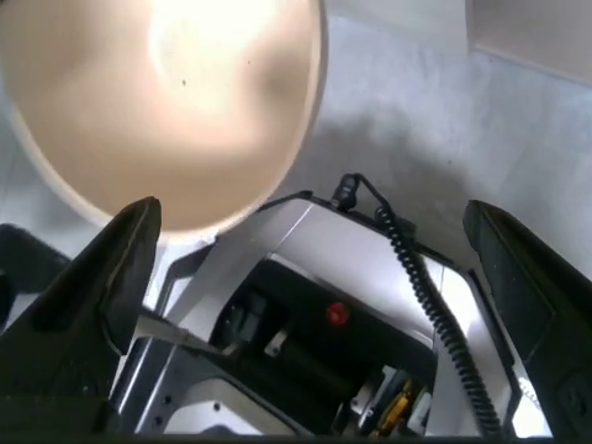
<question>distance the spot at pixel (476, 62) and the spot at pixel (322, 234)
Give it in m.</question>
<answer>0.368 m or so.</answer>
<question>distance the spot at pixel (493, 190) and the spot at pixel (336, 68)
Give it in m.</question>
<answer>0.341 m or so.</answer>
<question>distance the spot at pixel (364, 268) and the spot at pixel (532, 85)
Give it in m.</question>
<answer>0.373 m or so.</answer>
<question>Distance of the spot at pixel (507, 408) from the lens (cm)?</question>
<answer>48.0 cm.</answer>
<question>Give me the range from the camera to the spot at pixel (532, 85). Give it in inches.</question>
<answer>I'd estimate 23.8 in.</answer>
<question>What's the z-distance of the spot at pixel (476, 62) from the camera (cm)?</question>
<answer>I'd say 63.3 cm.</answer>
